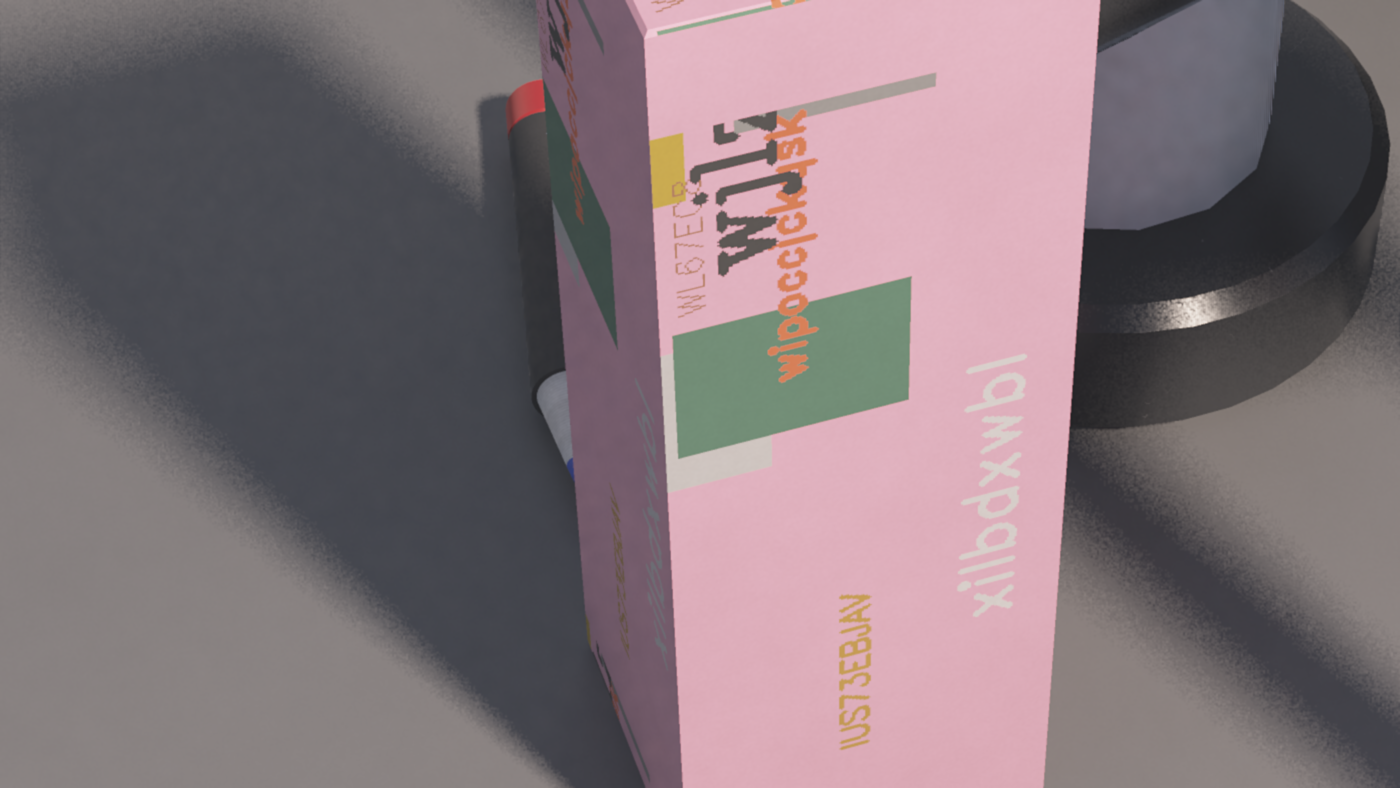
The real-world distance between pixel column 475, row 150 and pixel column 953, row 784 is approximately 21.1cm.
Along the camera's viewing axis, pixel column 653, row 476 is 55.5cm out.
Of pixel column 693, row 720 and pixel column 1359, row 226, the one with the larger depth is pixel column 1359, row 226.
Pixel column 967, row 77 lies at roughly 50.4cm from the camera.
In this image, the depth of pixel column 953, row 784 is roughly 62.7cm.
The distance separating pixel column 653, row 476 and pixel column 693, row 720 is roughly 5.5cm.
Of pixel column 960, row 390 and pixel column 475, row 150, the camera is closer to pixel column 960, row 390.
